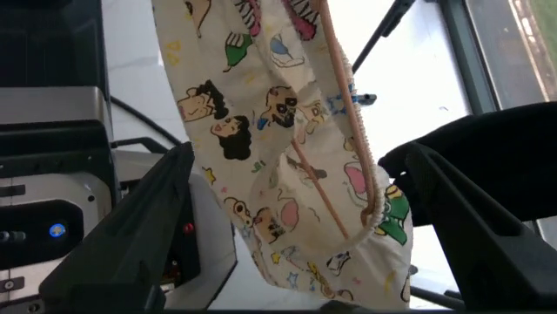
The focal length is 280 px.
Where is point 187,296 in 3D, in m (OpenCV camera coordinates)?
(-0.240, 0.375, 0.751)

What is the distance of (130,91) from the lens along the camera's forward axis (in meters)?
1.098

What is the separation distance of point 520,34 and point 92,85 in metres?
1.494

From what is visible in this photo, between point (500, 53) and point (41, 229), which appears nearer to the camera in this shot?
point (41, 229)

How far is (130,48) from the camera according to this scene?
45.15 inches

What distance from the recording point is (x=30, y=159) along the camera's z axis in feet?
1.157

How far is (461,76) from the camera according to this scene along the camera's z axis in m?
1.350

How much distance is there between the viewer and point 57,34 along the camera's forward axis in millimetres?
388

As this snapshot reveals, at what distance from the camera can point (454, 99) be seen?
1322 millimetres

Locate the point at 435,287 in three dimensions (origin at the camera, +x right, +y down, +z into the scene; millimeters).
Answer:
(612, 502, 1073)

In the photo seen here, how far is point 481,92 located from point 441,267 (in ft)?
2.628

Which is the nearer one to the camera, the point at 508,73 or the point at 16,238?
the point at 16,238

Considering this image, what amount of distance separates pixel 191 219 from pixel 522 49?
141.4cm

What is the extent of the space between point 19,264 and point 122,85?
0.930 meters

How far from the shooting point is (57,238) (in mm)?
338

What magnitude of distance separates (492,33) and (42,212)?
5.437 ft

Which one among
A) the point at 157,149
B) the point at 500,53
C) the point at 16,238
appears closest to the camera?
the point at 16,238

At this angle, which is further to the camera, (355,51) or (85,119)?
(355,51)

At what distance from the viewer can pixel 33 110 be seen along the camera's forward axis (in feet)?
1.148

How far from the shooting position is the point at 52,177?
347mm

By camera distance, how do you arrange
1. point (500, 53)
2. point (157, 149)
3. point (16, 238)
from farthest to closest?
point (500, 53) > point (157, 149) > point (16, 238)

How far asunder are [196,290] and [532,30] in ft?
4.958

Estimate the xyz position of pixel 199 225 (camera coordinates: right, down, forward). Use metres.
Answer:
(-0.218, 0.193, 0.797)
